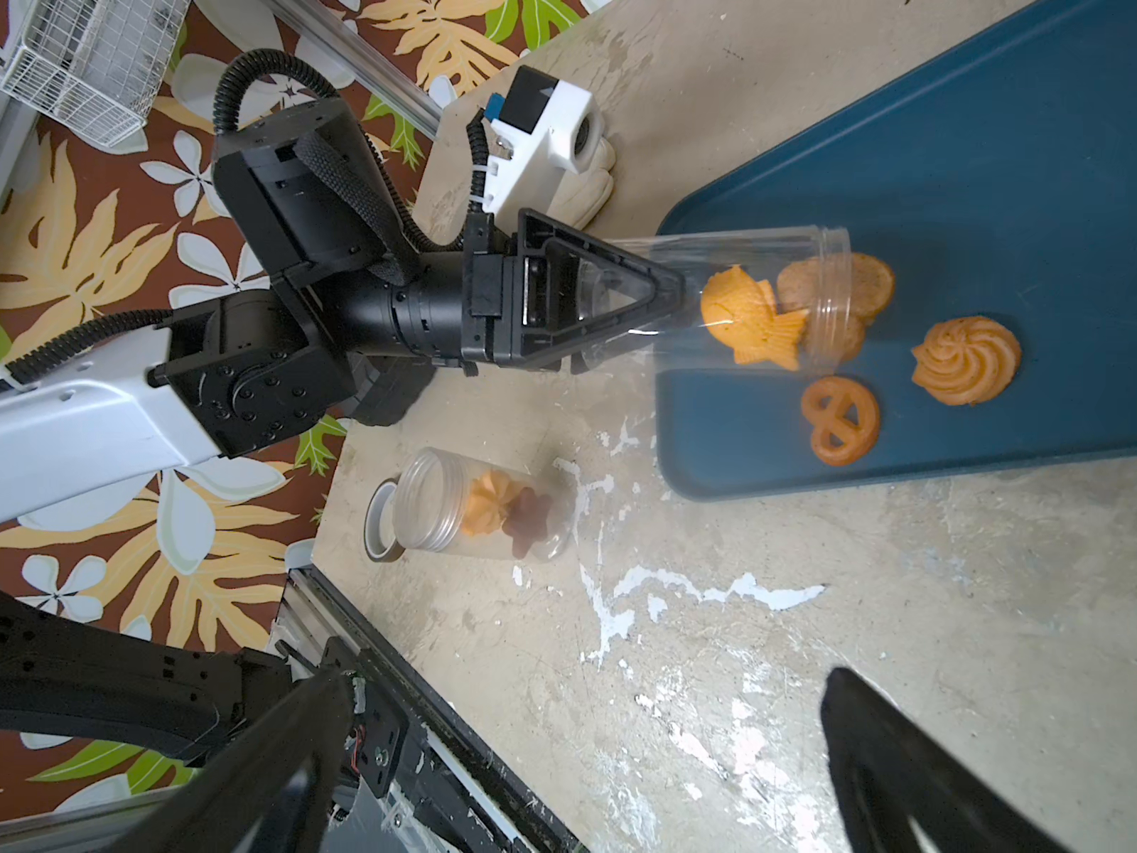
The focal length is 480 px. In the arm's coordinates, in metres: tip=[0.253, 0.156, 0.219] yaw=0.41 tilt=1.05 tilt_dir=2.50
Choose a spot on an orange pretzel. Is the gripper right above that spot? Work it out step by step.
Orange pretzel: pixel (839, 419)
Going straight down, the gripper lands at: (854, 660)
Gap right in the picture ≈ 0.018 m (as if seen from straight overhead; perspective puts the point's pixel left of the landing spot)
Gap up in the picture ≈ 0.114 m
Picture right, in the arm's axes = (cos(yaw), sin(yaw)) = (cos(0.41), sin(0.41)) = (0.917, 0.399)
Picture up, in the arm's axes = (-sin(yaw), cos(yaw)) = (-0.399, 0.917)
Move = gap right × picture right + gap up × picture up = 0.018 × (0.917, 0.399) + 0.114 × (-0.399, 0.917) = (-0.029, 0.112) m
New position = tip + move = (0.253, 0.156) + (-0.029, 0.112) = (0.224, 0.268) m
Distance to move = √((-0.029)² + 0.112²) = 0.116 m
Lined up (within 0.02 m)? 0.116 ≥ 0.02, so no
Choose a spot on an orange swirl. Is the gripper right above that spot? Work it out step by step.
Orange swirl: pixel (966, 360)
Going straight down, the gripper lands at: (854, 660)
Gap right in the picture ≈ 0.077 m
Gap up in the picture ≈ 0.124 m
Picture right, in the arm's axes = (cos(yaw), sin(yaw)) = (cos(0.41), sin(0.41)) = (0.917, 0.399)
Picture up, in the arm's axes = (-sin(yaw), cos(yaw)) = (-0.399, 0.917)
Move = gap right × picture right + gap up × picture up = 0.077 × (0.917, 0.399) + 0.124 × (-0.399, 0.917) = (0.021, 0.144) m
New position = tip + move = (0.253, 0.156) + (0.021, 0.144) = (0.274, 0.300) m
Distance to move = √(0.021² + 0.144²) = 0.146 m
Lined up (within 0.02 m)? 0.146 ≥ 0.02, so no
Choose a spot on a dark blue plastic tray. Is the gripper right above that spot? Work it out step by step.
Dark blue plastic tray: pixel (1082, 185)
Going straight down, the gripper lands at: (854, 660)
Gap right in the picture ≈ 0.136 m
Gap up in the picture ≈ 0.193 m
Picture right, in the arm's axes = (cos(yaw), sin(yaw)) = (cos(0.41), sin(0.41)) = (0.917, 0.399)
Picture up, in the arm's axes = (-sin(yaw), cos(yaw)) = (-0.399, 0.917)
Move = gap right × picture right + gap up × picture up = 0.136 × (0.917, 0.399) + 0.193 × (-0.399, 0.917) = (0.048, 0.231) m
New position = tip + move = (0.253, 0.156) + (0.048, 0.231) = (0.301, 0.387) m
Distance to move = √(0.048² + 0.231²) = 0.236 m
Lined up (within 0.02 m)? 0.236 ≥ 0.02, so no
